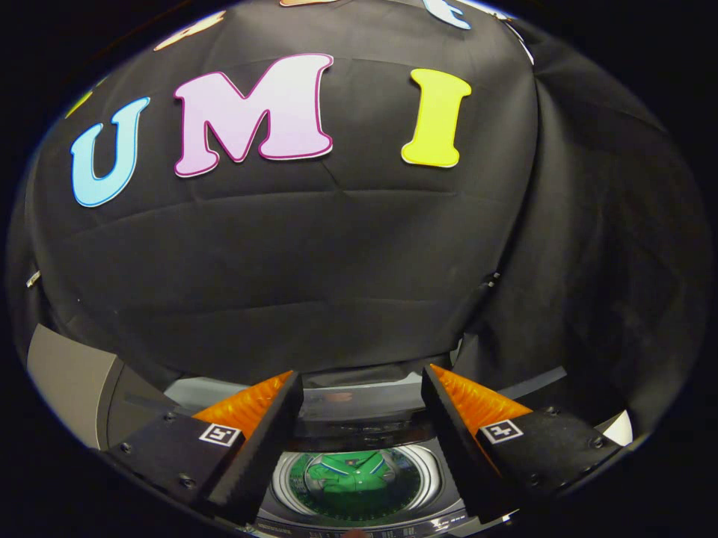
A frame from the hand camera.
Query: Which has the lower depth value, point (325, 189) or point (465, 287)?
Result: point (325, 189)
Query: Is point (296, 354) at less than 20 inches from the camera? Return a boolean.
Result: false
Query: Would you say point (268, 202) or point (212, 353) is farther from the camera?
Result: point (212, 353)
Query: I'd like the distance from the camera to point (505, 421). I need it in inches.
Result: 2.6 inches
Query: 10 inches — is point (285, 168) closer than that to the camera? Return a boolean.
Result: false
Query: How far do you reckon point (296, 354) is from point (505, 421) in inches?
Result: 30.0 inches
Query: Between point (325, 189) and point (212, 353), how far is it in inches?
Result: 27.5 inches
